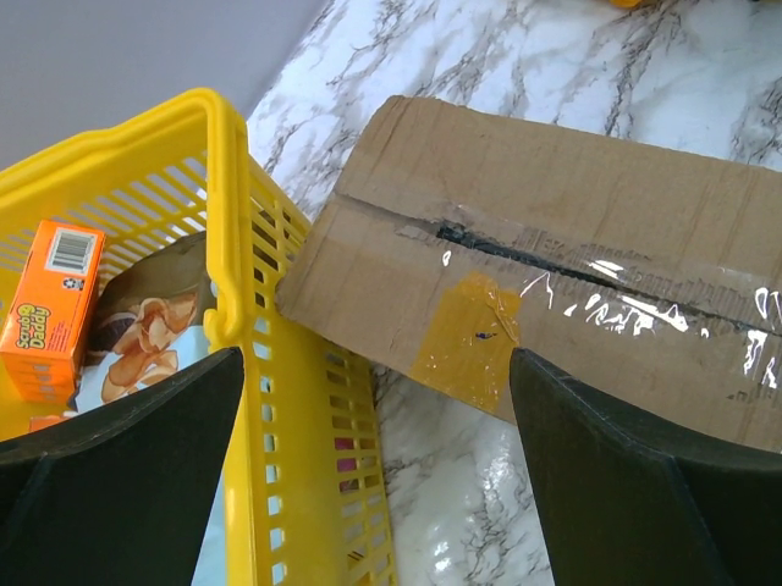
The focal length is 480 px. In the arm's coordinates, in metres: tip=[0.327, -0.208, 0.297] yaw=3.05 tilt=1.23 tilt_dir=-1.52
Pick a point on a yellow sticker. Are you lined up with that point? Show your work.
Yellow sticker: at (471, 338)
Spot straight below the gripper: (455, 395)
Error right in the image ≈ 0.010 m
Error up in the image ≈ 0.027 m
Image right, in the arm's axes = (cos(yaw), sin(yaw)) = (cos(3.05), sin(3.05)) = (-0.996, 0.091)
Image up, in the arm's axes = (-sin(yaw), cos(yaw)) = (-0.091, -0.996)
Move = error right · image right + error up · image up = 0.010 · (-0.996, 0.091) + 0.027 · (-0.091, -0.996) = (-0.012, -0.026) m
Goal = tip + move = (0.327, -0.208) + (-0.012, -0.026) = (0.315, -0.234) m
Distance to move = √((-0.012)² + (-0.026)²) = 0.029 m
Lined up (within 0.02 m)? 0.029 ≥ 0.02, so no
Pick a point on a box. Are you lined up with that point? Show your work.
Box: at (44, 329)
Spot straight below the gripper: (455, 395)
Error right in the image ≈ -0.273 m
Error up in the image ≈ 0.054 m
Image right, in the arm's axes = (cos(yaw), sin(yaw)) = (cos(3.05), sin(3.05)) = (-0.996, 0.091)
Image up, in the arm's axes = (-sin(yaw), cos(yaw)) = (-0.091, -0.996)
Move = error right · image right + error up · image up = -0.273 · (-0.996, 0.091) + 0.054 · (-0.091, -0.996) = (0.267, -0.079) m
Goal = tip + move = (0.327, -0.208) + (0.267, -0.079) = (0.594, -0.287) m
Distance to move = √(0.267² + (-0.079)²) = 0.278 m
Lined up (within 0.02 m)? 0.278 ≥ 0.02, so no
